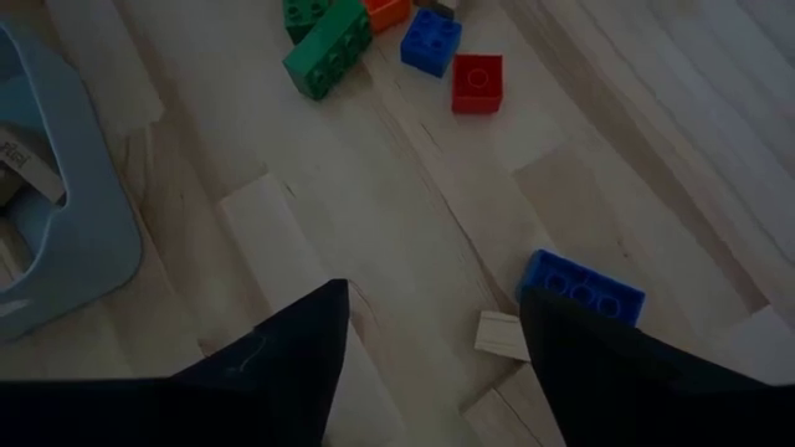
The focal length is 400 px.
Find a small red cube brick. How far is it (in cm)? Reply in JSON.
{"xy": [476, 67], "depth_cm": 26.4}
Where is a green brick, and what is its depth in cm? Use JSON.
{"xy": [321, 57], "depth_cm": 25.6}
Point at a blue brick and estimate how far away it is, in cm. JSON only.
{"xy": [429, 45], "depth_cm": 26.6}
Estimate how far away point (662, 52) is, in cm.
28.3
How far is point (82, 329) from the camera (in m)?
0.263
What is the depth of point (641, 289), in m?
0.253
